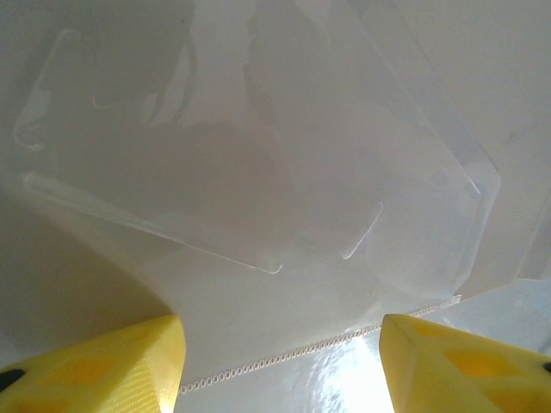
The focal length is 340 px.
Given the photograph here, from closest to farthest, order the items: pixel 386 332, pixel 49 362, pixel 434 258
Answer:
pixel 49 362 → pixel 386 332 → pixel 434 258

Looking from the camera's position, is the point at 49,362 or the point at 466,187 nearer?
the point at 49,362

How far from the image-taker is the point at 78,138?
0.064 metres

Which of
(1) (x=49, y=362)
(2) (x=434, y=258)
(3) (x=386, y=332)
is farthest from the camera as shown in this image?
(2) (x=434, y=258)

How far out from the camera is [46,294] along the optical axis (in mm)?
73

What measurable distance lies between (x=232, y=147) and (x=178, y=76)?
0.062 feet

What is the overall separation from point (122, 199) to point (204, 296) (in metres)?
0.036

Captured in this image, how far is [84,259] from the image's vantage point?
74mm

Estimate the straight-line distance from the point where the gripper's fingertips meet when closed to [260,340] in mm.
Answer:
21

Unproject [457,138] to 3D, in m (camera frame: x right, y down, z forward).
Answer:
(0.062, -0.023, 0.114)

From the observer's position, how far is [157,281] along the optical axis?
0.276ft

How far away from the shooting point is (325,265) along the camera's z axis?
0.362 feet

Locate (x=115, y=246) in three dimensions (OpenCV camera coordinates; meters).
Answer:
(-0.036, 0.009, 0.075)

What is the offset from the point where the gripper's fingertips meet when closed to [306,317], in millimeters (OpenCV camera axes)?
(9, 4, 23)

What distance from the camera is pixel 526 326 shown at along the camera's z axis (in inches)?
8.87

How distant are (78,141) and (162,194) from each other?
0.063 ft

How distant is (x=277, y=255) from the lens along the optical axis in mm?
98

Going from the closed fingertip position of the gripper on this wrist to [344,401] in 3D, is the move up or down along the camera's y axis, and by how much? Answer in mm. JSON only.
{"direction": "down", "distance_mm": 57}

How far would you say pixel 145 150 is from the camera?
70mm

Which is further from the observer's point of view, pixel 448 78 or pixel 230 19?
pixel 448 78

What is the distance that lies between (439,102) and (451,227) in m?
0.055

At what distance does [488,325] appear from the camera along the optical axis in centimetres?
19.5

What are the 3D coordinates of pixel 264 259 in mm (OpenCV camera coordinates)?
(-3, 15, 97)

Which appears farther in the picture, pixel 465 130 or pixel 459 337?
pixel 465 130

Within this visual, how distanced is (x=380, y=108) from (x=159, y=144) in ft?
0.195

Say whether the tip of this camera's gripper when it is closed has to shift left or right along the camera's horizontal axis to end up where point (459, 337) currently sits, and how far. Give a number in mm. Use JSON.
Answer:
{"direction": "right", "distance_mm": 39}
